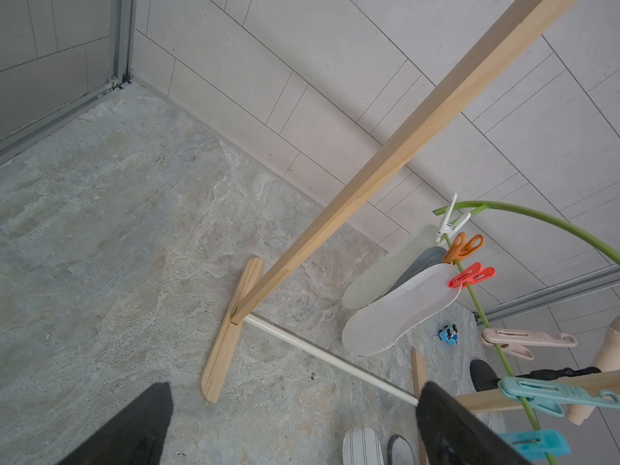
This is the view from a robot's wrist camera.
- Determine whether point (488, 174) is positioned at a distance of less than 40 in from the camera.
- yes
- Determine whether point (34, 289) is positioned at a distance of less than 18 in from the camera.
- yes
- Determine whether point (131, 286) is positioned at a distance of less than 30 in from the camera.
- yes
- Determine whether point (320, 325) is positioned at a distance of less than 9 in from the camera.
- no
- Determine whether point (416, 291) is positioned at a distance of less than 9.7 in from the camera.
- no
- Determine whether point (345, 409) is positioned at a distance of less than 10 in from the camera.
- no
